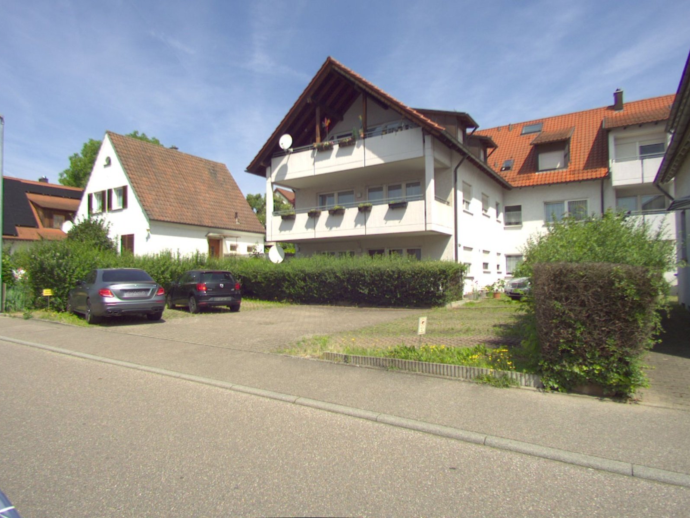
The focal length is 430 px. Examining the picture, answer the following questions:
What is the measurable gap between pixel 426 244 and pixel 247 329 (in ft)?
32.8

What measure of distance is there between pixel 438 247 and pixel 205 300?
31.9 feet

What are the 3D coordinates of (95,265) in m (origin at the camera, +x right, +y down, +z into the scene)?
(-8.53, 0.22, 14.13)

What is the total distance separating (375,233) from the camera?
17.1 metres

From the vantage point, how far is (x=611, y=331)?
15.3ft

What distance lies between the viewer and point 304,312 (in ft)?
49.5

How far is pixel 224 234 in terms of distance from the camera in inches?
1039

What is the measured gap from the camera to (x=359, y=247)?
2010cm

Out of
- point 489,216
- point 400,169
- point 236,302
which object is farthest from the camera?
point 489,216

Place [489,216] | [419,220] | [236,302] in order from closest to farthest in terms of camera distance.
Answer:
[236,302]
[419,220]
[489,216]

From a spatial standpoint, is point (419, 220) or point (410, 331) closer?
point (410, 331)

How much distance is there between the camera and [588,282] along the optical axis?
469 cm

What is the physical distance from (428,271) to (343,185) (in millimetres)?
7601

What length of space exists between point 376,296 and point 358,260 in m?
4.21

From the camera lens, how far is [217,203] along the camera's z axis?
27568 mm

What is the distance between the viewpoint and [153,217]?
21.9m

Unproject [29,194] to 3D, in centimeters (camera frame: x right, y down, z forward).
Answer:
(-2806, -555, 3625)

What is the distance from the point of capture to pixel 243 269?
20.4 m

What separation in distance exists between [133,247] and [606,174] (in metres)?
25.0

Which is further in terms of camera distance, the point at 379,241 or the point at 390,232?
the point at 379,241

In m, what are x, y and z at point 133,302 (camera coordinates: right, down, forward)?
(-5.38, 1.07, 10.58)

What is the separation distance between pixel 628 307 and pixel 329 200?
17.7 meters

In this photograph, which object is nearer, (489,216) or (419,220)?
(419,220)
